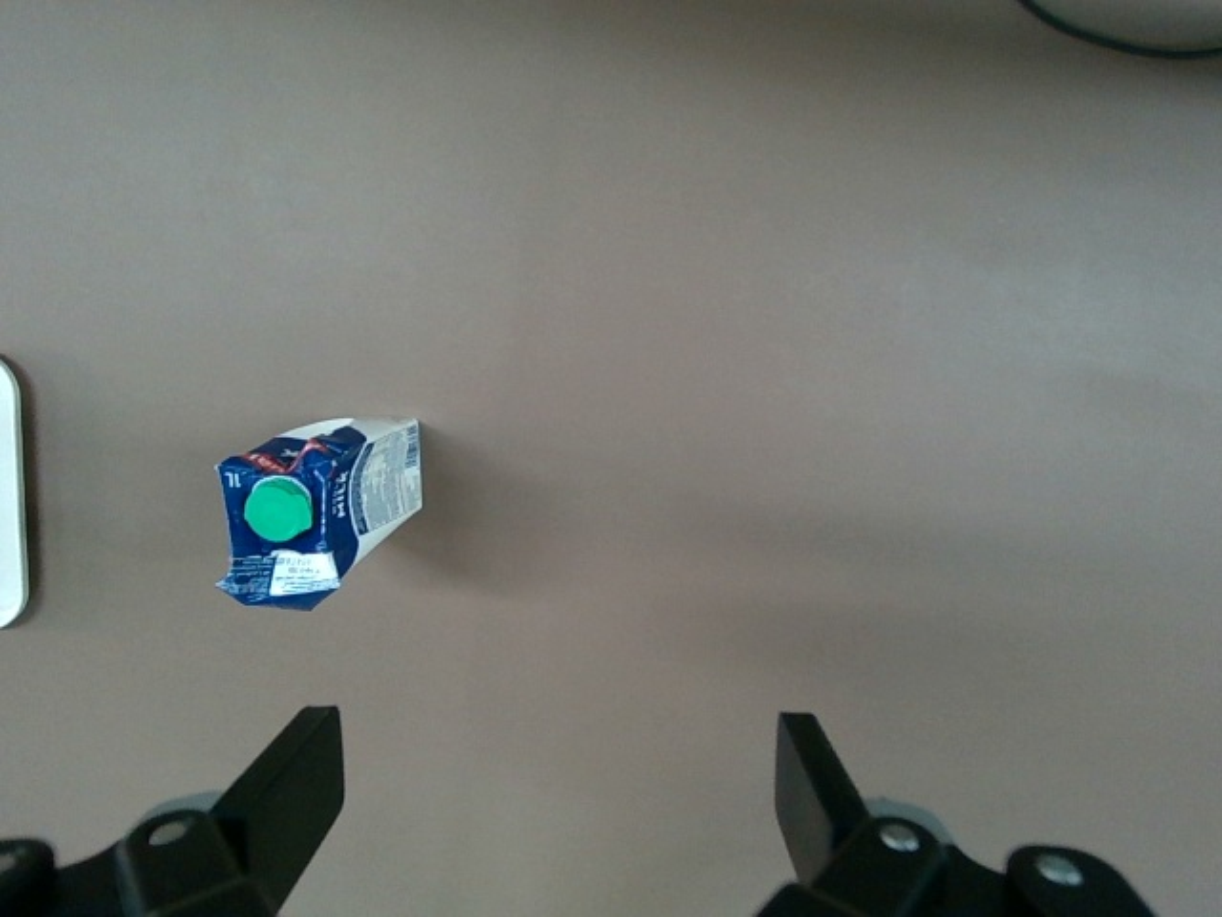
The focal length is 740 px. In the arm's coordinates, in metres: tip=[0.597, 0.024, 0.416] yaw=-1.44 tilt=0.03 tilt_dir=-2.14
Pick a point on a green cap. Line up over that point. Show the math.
Green cap: pixel (277, 511)
Where the gripper would land: (584, 465)
Error right in the image ≈ -0.151 m
Error up in the image ≈ 0.009 m (as if seen from straight overhead; perspective puts the point's pixel below the landing spot)
Image right, in the arm's axes = (cos(yaw), sin(yaw)) = (cos(-1.44), sin(-1.44)) = (0.130, -0.991)
Image up, in the arm's axes = (-sin(yaw), cos(yaw)) = (0.991, 0.130)
Move = error right × image right + error up × image up = -0.151 × (0.130, -0.991) + 0.009 × (0.991, 0.130) = (-0.011, 0.151) m
Target = tip + move = (0.597, 0.024) + (-0.011, 0.151) = (0.586, 0.175) m
Distance to move = √((-0.011)² + 0.151²) = 0.151 m
Lined up already (within 0.02 m)? 0.151 ≥ 0.02, so no
